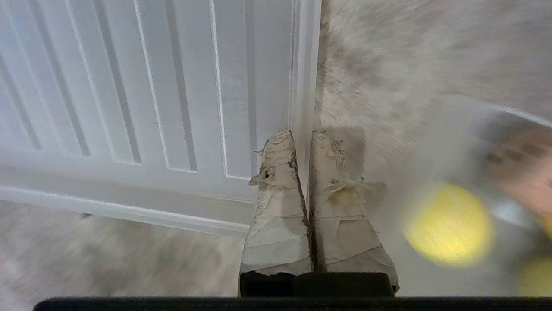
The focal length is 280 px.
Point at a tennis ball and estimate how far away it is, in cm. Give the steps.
Pixel: (449, 232)
Opposite edges: (421, 206), (485, 253)
Size in pixels = √((485 - 421)² + (253 - 206)²) = 79 px
Physical size ≈ 5.9 cm
Distance = focal length × physical size / size in pixels = 280 × 5.9 / 79 = 20.9 cm
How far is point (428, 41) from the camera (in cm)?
20.3
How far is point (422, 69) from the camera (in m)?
0.211
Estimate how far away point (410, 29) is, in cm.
20.2
